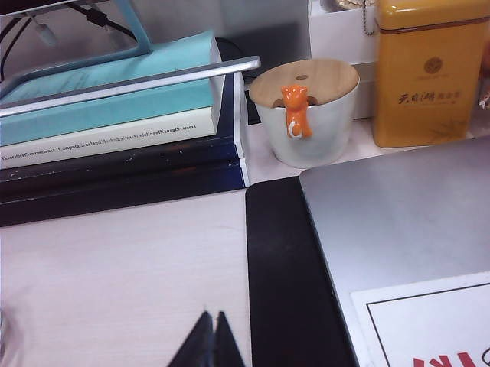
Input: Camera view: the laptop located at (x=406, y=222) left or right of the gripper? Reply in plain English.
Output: Aligning the TCP with the laptop located at (x=406, y=222) requires a shift to the right.
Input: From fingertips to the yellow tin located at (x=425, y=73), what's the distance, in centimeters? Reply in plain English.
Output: Distance from the claw tips to the yellow tin located at (x=425, y=73) is estimated at 29.8 centimeters.
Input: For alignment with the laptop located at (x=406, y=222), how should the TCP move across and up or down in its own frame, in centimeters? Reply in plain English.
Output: Aligning the claw with the laptop located at (x=406, y=222) in the gripper's own frame takes 11.7 centimeters to the right and 7.2 centimeters down.
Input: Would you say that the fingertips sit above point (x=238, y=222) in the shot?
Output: No.
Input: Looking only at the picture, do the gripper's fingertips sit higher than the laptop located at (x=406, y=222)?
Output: No.
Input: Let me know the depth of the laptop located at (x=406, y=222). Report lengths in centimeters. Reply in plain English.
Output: The camera sees the laptop located at (x=406, y=222) at a depth of 24.8 centimeters.
